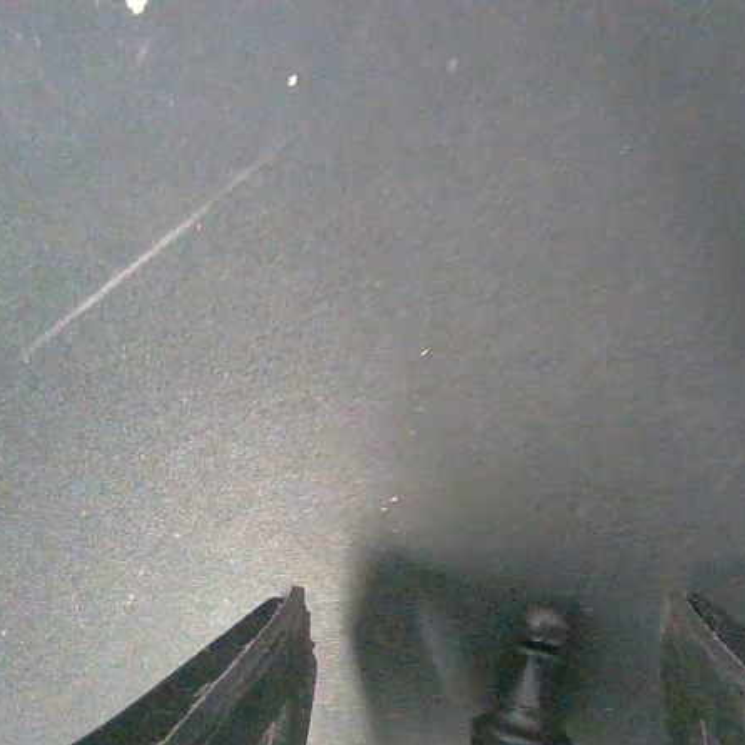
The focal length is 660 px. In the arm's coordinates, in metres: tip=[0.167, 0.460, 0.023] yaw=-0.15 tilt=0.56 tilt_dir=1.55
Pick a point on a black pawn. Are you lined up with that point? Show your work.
Black pawn: at (518, 735)
Going straight down, the gripper lands at: (490, 611)
Error right in the picture: about 0.005 m
Error up in the picture: about -0.018 m
Picture right, in the arm's axes = (cos(yaw), sin(yaw)) = (cos(-0.15), sin(-0.15)) = (0.989, -0.149)
Picture up, in the arm's axes = (-sin(yaw), cos(yaw)) = (0.149, 0.989)
Move = error right * picture right + error up * picture up = 0.005 * (0.989, -0.149) + (-0.018) * (0.149, 0.989) = (0.002, -0.019) m
Target = tip + move = (0.167, 0.460) + (0.002, -0.019) = (0.169, 0.441) m
Length of the move = sqrt(0.002^2 + (-0.019)^2) = 0.019 m
Lined up (within 0.02 m)? 0.019 < 0.02, so yes
